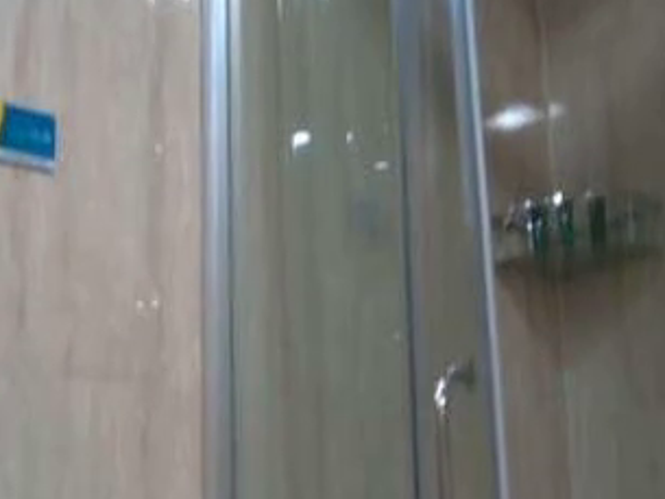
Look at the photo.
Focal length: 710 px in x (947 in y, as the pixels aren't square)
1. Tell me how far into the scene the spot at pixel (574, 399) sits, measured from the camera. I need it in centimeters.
146.9 centimeters
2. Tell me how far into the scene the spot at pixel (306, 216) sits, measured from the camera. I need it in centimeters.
93.1 centimeters
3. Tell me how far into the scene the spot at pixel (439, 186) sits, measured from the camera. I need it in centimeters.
73.8 centimeters
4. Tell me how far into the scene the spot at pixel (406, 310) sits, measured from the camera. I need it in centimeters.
73.2 centimeters
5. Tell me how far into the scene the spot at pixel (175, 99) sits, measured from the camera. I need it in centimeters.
103.6 centimeters
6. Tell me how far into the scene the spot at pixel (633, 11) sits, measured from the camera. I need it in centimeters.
149.2 centimeters
